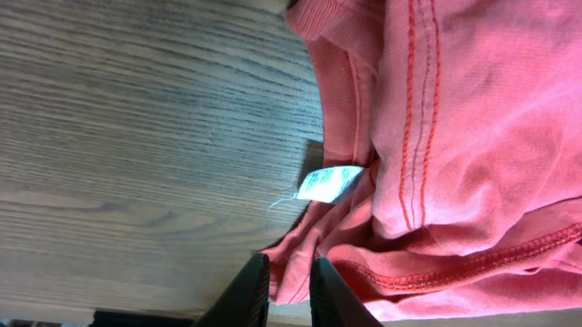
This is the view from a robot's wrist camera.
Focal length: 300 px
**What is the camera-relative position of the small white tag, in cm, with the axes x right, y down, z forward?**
[2.0, 0.9, 15.3]

